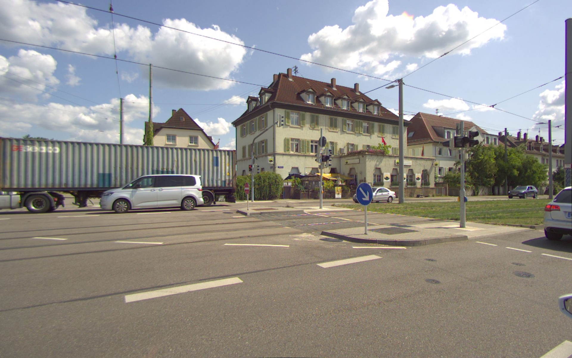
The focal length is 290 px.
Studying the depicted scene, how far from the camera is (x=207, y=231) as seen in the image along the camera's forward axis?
8884 millimetres

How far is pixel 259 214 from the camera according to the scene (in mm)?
13421

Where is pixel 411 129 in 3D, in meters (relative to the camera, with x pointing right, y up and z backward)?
(21.68, 8.68, -51.64)

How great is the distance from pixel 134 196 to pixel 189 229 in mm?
7361

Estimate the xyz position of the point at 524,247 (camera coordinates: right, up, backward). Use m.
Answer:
(5.71, -1.53, -7.08)

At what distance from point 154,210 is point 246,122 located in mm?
26549

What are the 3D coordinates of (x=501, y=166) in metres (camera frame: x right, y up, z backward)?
(34.43, 2.21, -47.42)

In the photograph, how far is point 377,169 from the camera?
115ft

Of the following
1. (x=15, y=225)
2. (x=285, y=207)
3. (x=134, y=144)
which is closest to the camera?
(x=15, y=225)

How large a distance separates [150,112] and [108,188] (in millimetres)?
12660

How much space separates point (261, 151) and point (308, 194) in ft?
32.0

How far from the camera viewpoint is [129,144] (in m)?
17.2

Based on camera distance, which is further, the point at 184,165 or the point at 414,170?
the point at 414,170

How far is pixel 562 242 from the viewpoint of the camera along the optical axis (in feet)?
24.2

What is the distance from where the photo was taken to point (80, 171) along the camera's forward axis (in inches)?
630

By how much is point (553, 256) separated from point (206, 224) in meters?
9.33

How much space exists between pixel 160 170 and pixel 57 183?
5.10m

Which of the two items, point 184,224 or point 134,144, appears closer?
point 184,224

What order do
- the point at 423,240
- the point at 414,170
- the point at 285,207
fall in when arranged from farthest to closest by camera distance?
the point at 414,170
the point at 285,207
the point at 423,240

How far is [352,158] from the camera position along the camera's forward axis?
116 feet

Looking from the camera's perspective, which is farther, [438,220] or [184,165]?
[184,165]

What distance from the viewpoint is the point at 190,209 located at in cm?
1510

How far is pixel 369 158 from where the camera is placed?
34.1m
